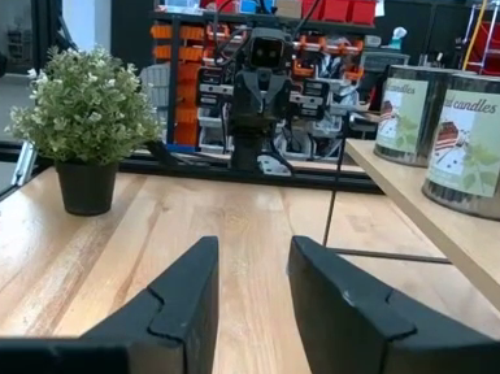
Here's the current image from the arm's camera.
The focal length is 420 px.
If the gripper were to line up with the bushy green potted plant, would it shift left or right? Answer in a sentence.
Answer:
With respect to the fingers, the bushy green potted plant is located on the left.
